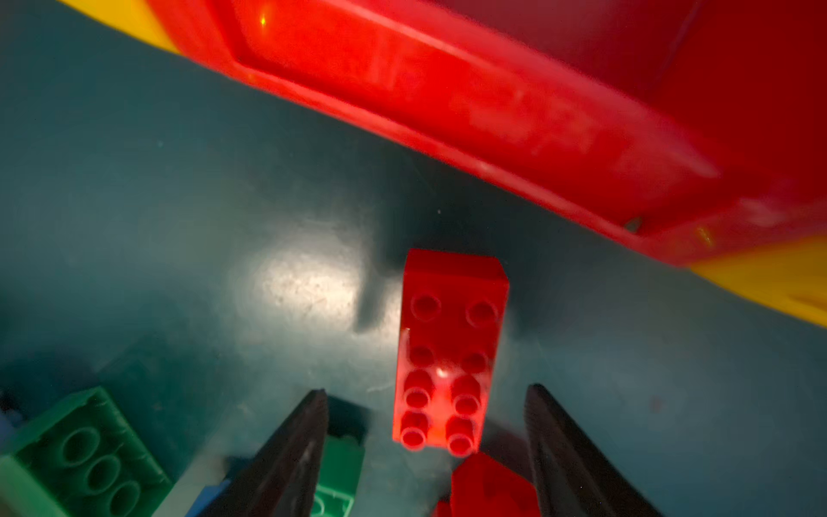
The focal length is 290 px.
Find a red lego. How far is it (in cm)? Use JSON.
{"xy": [455, 289], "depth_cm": 8.7}
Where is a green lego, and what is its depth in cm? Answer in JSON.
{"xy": [79, 467], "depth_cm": 12.2}
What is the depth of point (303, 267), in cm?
10.9
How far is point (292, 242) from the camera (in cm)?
10.7
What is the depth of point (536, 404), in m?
0.084
